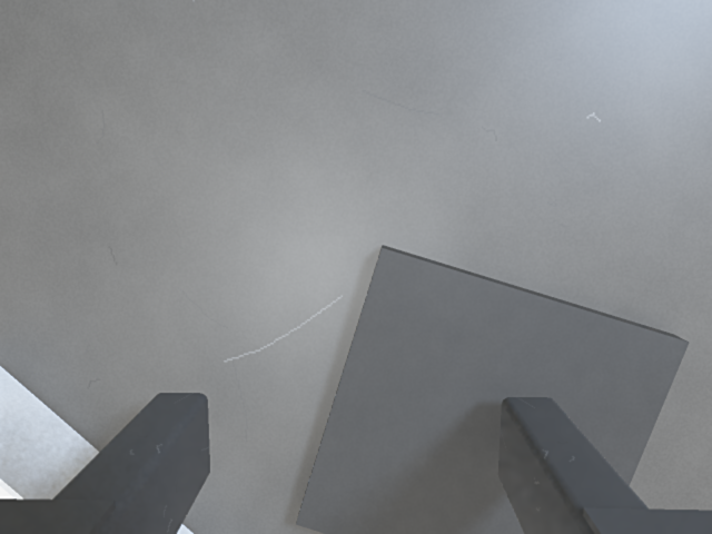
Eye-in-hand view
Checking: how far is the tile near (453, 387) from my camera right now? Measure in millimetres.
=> about 146 millimetres
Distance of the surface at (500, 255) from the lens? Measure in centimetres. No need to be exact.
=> about 15 centimetres
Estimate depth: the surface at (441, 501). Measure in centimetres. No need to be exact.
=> about 15 centimetres
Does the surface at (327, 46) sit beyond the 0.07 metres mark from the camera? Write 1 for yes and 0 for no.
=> 1
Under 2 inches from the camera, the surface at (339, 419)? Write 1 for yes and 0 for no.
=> 0
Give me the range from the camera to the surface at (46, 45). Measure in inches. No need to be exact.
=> about 6 inches
